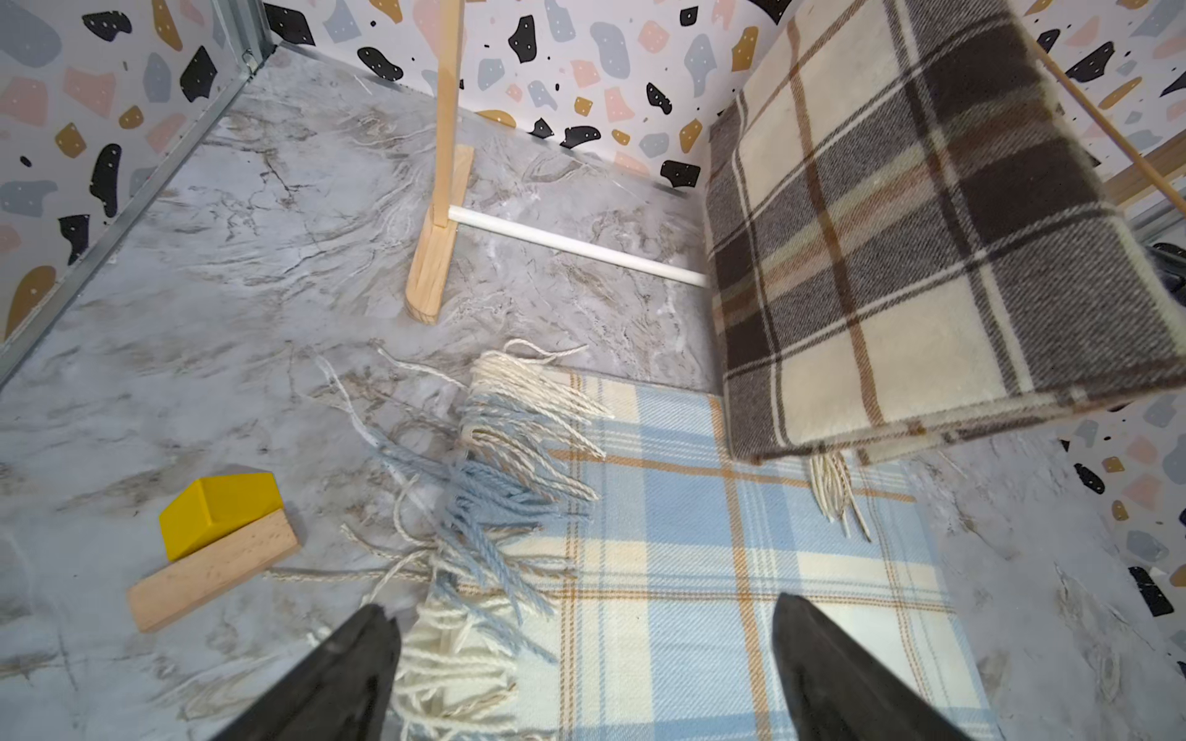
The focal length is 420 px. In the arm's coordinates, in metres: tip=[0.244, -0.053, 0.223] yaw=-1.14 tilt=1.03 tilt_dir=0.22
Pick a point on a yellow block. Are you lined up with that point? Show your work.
Yellow block: pixel (224, 502)
Spot straight below the gripper: (481, 636)
Error right in the image ≈ -0.152 m
Error up in the image ≈ 0.062 m
Image right, in the arm's axes = (cos(yaw), sin(yaw)) = (cos(-1.14), sin(-1.14)) = (0.418, -0.909)
Image up, in the arm's axes = (-sin(yaw), cos(yaw)) = (0.909, 0.418)
Move = error right * image right + error up * image up = -0.152 * (0.418, -0.909) + 0.062 * (0.909, 0.418) = (-0.007, 0.164) m
Target = tip + move = (0.244, -0.053) + (-0.007, 0.164) = (0.237, 0.111) m
Distance to move = sqrt((-0.007)^2 + 0.164^2) = 0.164 m
Lined up (within 0.02 m)? 0.164 >= 0.02, so no
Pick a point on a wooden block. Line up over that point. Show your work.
Wooden block: pixel (167, 595)
Spot straight below the gripper: (481, 636)
Error right in the image ≈ -0.163 m
Error up in the image ≈ 0.017 m
Image right, in the arm's axes = (cos(yaw), sin(yaw)) = (cos(-1.14), sin(-1.14)) = (0.418, -0.909)
Image up, in the arm's axes = (-sin(yaw), cos(yaw)) = (0.909, 0.418)
Move = error right * image right + error up * image up = -0.163 * (0.418, -0.909) + 0.017 * (0.909, 0.418) = (-0.053, 0.155) m
Target = tip + move = (0.244, -0.053) + (-0.053, 0.155) = (0.191, 0.102) m
Distance to move = sqrt((-0.053)^2 + 0.155^2) = 0.164 m
Lined up to begin with (within 0.02 m)? 0.164 >= 0.02, so no
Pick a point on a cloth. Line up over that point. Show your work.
Cloth: pixel (706, 533)
Spot straight below the gripper: (481, 636)
Error right in the image ≈ 0.172 m
Error up in the image ≈ 0.068 m
Image right, in the arm's axes = (cos(yaw), sin(yaw)) = (cos(-1.14), sin(-1.14)) = (0.418, -0.909)
Image up, in the arm's axes = (-sin(yaw), cos(yaw)) = (0.909, 0.418)
Move = error right * image right + error up * image up = 0.172 * (0.418, -0.909) + 0.068 * (0.909, 0.418) = (0.134, -0.128) m
Target = tip + move = (0.244, -0.053) + (0.134, -0.128) = (0.378, -0.181) m
Distance to move = sqrt(0.134^2 + (-0.128)^2) = 0.185 m
Lined up to begin with (within 0.02 m)? 0.185 >= 0.02, so no
